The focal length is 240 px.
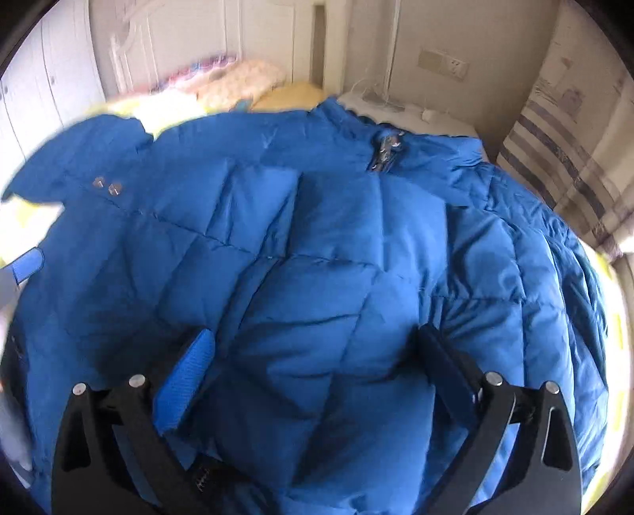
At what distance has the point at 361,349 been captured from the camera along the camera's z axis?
9.5cm

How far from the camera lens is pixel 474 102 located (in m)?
0.609

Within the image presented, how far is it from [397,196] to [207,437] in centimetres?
15.6

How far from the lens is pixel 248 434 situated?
0.076 metres

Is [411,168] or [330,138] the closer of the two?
[411,168]

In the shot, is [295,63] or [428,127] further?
[295,63]

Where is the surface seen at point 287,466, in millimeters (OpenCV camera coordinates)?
(-11, 78, 68)

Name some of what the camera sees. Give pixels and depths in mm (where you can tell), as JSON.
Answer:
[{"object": "large blue quilted jacket", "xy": [337, 246], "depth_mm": 113}, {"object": "white nightstand", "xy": [400, 111], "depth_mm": 650}, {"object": "wall socket", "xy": [444, 65]}, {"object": "white headboard", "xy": [131, 52]}, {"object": "striped curtain", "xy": [563, 151]}]

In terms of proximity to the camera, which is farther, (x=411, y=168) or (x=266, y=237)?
(x=411, y=168)

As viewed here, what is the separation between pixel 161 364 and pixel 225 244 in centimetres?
7.0

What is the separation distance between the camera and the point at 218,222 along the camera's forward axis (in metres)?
0.126

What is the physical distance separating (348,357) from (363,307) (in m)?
0.022

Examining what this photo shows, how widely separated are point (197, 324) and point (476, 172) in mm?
244

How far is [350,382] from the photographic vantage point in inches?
3.51

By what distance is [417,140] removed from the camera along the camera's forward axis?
0.619 feet

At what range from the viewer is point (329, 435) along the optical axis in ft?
0.245

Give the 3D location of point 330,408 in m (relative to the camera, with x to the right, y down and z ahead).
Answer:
(0.005, 0.057, 0.083)

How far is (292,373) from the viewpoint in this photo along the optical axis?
89mm
